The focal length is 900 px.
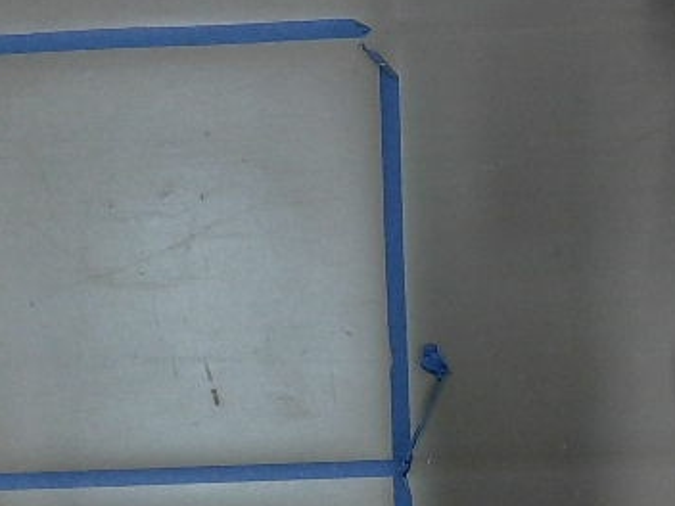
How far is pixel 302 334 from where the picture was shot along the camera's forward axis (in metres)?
0.48

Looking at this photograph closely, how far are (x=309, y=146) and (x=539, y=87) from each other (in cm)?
12.0

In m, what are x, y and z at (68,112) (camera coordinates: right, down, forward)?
(-0.137, -0.072, 0.467)

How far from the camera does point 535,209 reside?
0.46 metres

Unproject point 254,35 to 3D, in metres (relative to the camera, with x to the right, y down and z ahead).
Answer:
(-0.042, -0.109, 0.454)

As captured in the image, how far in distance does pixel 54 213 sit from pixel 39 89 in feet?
0.21

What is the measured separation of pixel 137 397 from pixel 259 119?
163mm

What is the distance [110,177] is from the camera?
47.1 cm

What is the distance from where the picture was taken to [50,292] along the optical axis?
0.48 m

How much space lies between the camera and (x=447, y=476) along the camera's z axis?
48.4 centimetres

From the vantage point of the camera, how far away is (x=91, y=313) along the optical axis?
482mm

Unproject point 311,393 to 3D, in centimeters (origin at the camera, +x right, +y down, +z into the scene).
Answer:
(-1.4, 7.5, 48.0)

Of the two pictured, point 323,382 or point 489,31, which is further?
point 323,382

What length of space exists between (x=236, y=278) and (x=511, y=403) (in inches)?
6.31

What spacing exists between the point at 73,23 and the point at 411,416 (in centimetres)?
26.7

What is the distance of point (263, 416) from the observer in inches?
19.05

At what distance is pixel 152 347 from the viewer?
1.584 feet

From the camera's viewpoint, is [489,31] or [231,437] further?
[231,437]

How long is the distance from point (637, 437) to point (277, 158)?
243mm

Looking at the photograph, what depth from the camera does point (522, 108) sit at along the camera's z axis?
0.45 m
